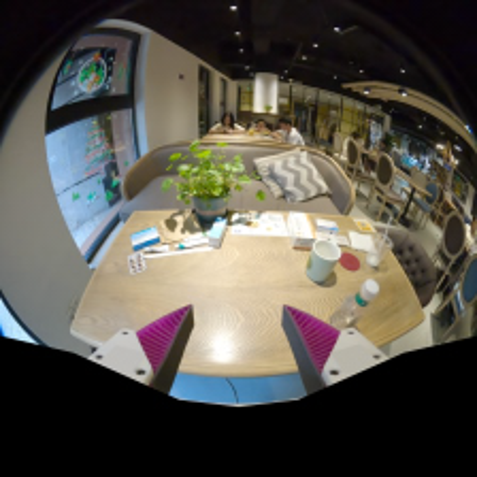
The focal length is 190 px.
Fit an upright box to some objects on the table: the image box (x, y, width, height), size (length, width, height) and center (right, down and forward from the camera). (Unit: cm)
- white mug: [307, 241, 34, 42], [9.7, 8.6, 9.7], [24.2, 6.9, 49.7] cm

